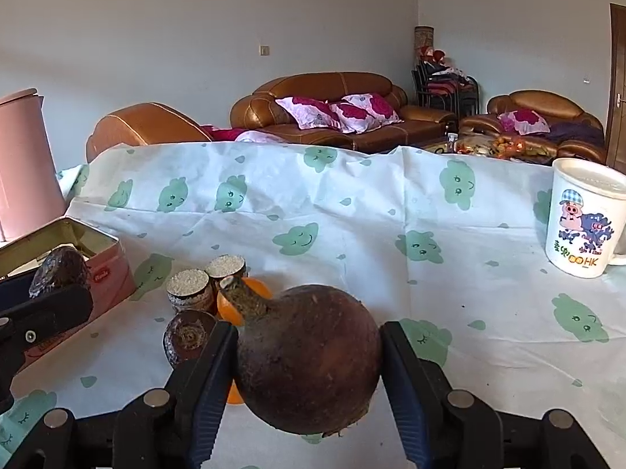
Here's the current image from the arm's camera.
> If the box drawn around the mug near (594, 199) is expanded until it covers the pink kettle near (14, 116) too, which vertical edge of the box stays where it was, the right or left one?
right
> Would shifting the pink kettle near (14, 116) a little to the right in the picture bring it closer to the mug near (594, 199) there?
yes
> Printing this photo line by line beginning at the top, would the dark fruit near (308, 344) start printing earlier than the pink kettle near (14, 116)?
no
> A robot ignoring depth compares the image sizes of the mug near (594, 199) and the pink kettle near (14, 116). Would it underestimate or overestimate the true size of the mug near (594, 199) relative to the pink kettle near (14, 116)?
overestimate
